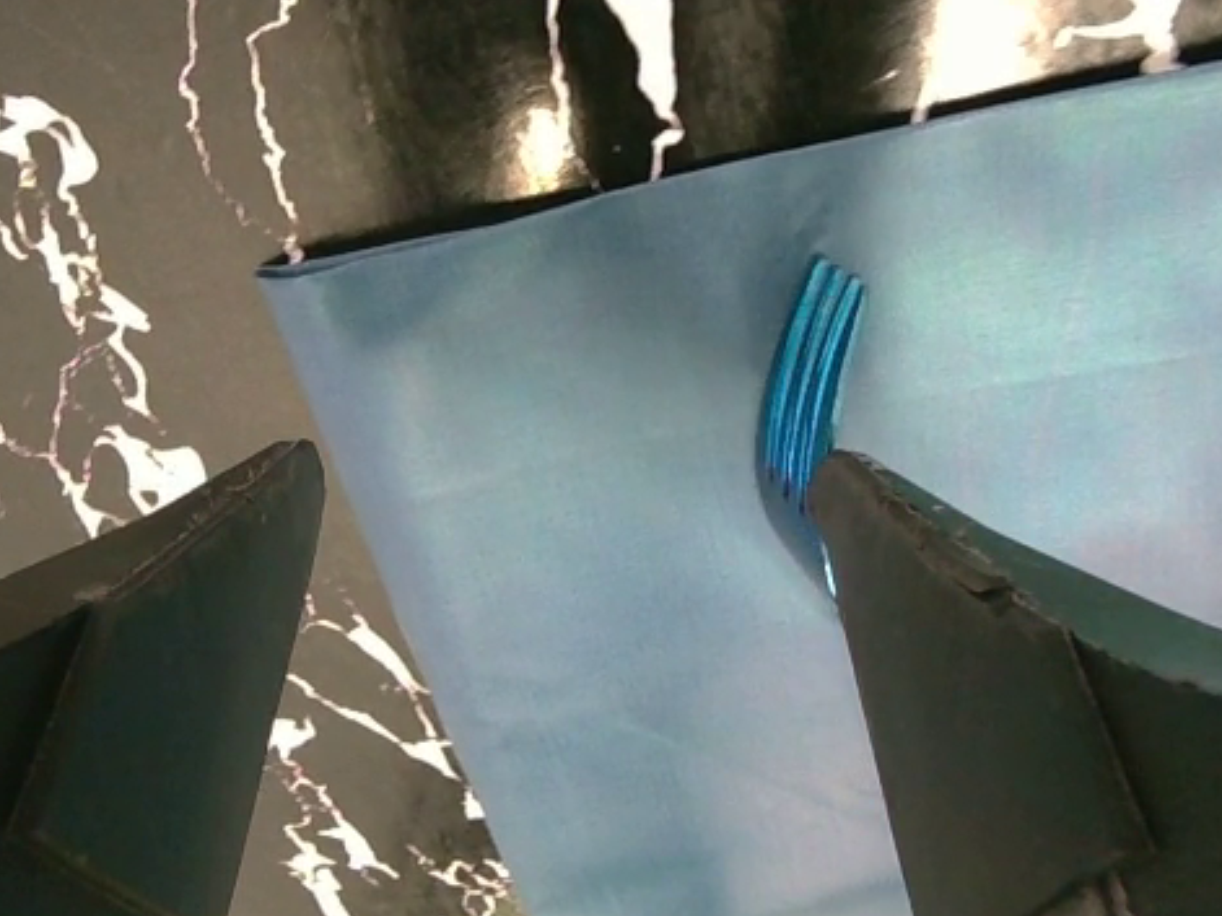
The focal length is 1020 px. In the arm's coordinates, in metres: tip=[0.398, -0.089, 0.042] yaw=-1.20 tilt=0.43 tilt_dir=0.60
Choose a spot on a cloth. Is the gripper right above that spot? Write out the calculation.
Cloth: pixel (1135, 349)
Going straight down, the gripper lands at: (589, 385)
Gap right in the picture ≈ 0.087 m
Gap up in the picture ≈ 0.014 m
Picture right, in the arm's axes = (cos(yaw), sin(yaw)) = (cos(-1.20), sin(-1.20)) = (0.362, -0.932)
Picture up, in the arm's axes = (-sin(yaw), cos(yaw)) = (0.932, 0.362)
Move = gap right × picture right + gap up × picture up = 0.087 × (0.362, -0.932) + 0.014 × (0.932, 0.362) = (0.045, -0.076) m
New position = tip + move = (0.398, -0.089) + (0.045, -0.076) = (0.443, -0.165) m
Distance to move = √(0.045² + (-0.076)²) = 0.088 m
Lined up (within 0.02 m)? 0.088 ≥ 0.02, so no
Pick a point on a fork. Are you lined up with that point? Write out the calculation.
Fork: pixel (805, 377)
Going straight down, the gripper lands at: (589, 385)
Gap right in the picture ≈ 0.036 m
Gap up in the picture ≈ 0.006 m
Picture right, in the arm's axes = (cos(yaw), sin(yaw)) = (cos(-1.20), sin(-1.20)) = (0.362, -0.932)
Picture up, in the arm's axes = (-sin(yaw), cos(yaw)) = (0.932, 0.362)
Move = gap right × picture right + gap up × picture up = 0.036 × (0.362, -0.932) + 0.006 × (0.932, 0.362) = (0.019, -0.031) m
New position = tip + move = (0.398, -0.089) + (0.019, -0.031) = (0.417, -0.120) m
Distance to move = √(0.019² + (-0.031)²) = 0.036 m
Lined up (within 0.02 m)? 0.036 ≥ 0.02, so no
